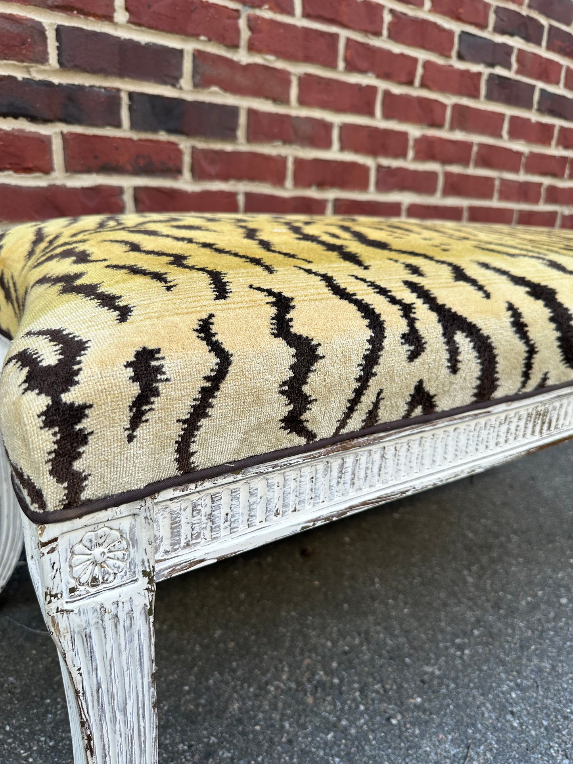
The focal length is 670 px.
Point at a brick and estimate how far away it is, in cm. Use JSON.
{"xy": [117, 56], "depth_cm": 99.1}
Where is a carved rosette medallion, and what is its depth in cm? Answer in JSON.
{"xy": [99, 558], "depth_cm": 45.7}
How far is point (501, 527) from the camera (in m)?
1.03
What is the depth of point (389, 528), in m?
1.02
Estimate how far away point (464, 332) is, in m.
0.55
